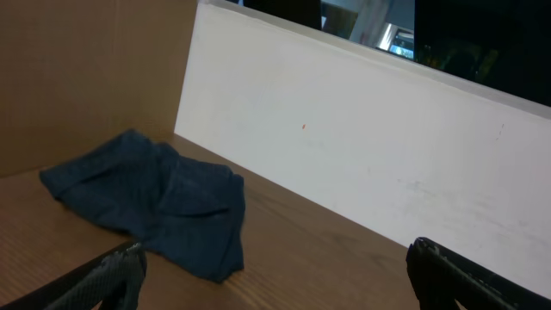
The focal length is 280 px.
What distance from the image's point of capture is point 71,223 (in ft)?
1.339

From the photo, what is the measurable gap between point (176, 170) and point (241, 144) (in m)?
0.238

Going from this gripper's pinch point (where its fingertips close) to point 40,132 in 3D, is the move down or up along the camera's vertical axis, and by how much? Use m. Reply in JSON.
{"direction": "up", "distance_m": 0.073}

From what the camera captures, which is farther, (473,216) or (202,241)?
(473,216)

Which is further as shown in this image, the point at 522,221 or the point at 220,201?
the point at 522,221

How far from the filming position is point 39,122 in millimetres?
452

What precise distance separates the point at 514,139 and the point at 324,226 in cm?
40.3

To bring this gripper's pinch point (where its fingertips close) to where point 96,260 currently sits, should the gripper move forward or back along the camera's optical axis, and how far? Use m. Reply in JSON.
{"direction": "back", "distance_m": 0.022}

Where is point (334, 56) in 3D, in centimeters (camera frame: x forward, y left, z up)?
(59.9, -12.1, 21.3)

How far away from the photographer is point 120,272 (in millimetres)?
80

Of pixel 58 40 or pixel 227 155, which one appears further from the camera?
pixel 227 155

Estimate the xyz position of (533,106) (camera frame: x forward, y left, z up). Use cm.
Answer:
(52.0, -48.0, 9.3)

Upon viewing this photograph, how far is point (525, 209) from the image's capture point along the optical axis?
54.2cm

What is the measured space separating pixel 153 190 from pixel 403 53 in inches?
22.03

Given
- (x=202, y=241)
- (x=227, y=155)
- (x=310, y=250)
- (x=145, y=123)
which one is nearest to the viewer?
(x=202, y=241)

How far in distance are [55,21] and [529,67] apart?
812 millimetres

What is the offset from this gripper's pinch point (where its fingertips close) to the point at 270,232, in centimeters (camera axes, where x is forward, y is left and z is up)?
(44.5, 1.3, -11.4)

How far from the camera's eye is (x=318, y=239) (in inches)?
22.32

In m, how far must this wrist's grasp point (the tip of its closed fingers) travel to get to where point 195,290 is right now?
0.337

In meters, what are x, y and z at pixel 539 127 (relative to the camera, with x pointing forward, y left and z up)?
(0.506, -0.478, 0.052)

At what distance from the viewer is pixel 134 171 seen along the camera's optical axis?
482 mm

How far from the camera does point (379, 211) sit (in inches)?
25.48

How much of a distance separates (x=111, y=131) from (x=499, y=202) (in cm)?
81.7

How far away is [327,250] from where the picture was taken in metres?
0.546

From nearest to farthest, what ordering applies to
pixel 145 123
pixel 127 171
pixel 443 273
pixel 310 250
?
pixel 443 273, pixel 127 171, pixel 310 250, pixel 145 123

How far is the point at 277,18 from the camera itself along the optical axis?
64.5 cm

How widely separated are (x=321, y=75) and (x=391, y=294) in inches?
17.84
